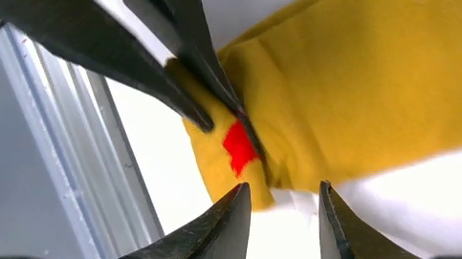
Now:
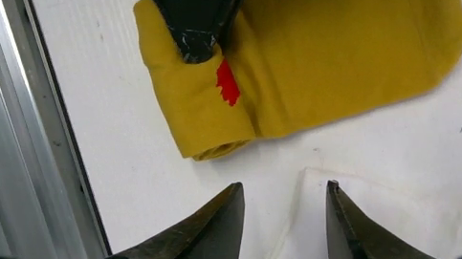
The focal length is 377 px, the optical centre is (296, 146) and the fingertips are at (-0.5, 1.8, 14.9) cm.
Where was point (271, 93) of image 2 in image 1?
[303, 146]
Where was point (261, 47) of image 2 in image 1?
[292, 91]
